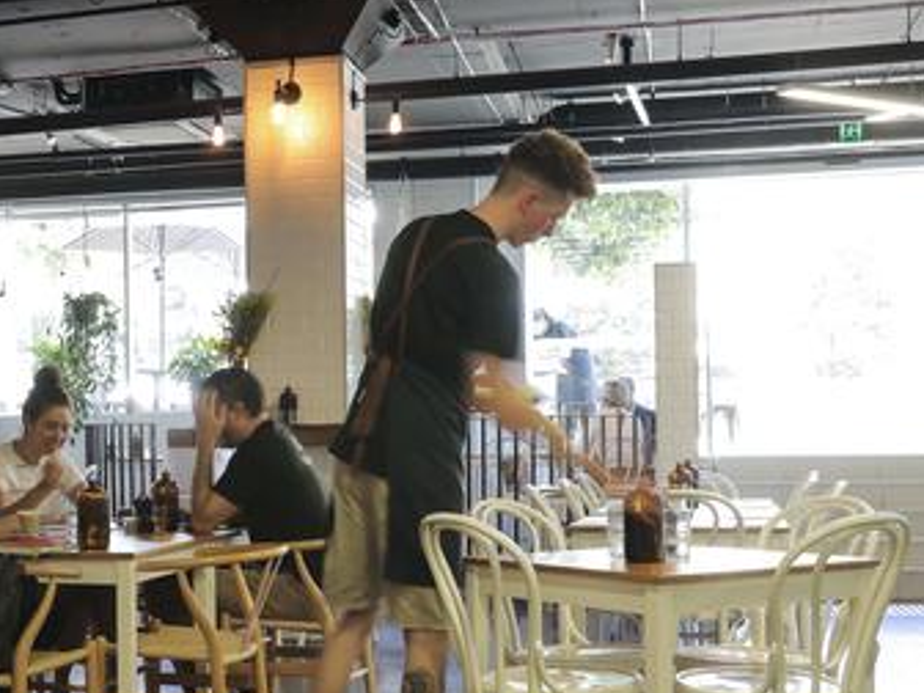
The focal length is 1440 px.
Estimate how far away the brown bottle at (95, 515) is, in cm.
457.4
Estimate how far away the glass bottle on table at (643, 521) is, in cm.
362.3
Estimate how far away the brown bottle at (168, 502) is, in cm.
520.7
